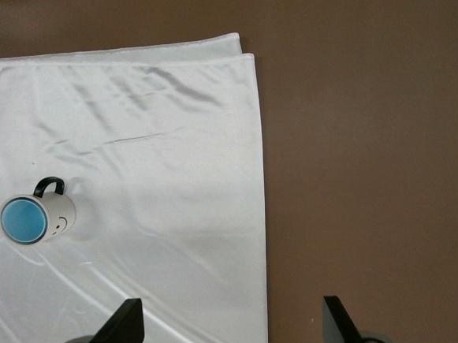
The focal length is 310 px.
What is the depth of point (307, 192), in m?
0.59
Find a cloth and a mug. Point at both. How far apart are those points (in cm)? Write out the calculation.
Cloth: at (147, 130), depth ~ 58.9 cm
Mug: at (37, 217), depth ~ 52.7 cm
Difference in the image plane ~ 23.7 cm
Depth difference = 58.9 - 52.7 = 6.2 cm
Total distance = sqrt(difference in the image plane**2 + depth difference**2) = sqrt(23.7**2 + 6.2**2) = 24.5 cm
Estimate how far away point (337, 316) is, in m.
0.13
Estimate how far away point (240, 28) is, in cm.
56.0
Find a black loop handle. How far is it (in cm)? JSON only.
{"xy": [46, 181], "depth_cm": 56.2}
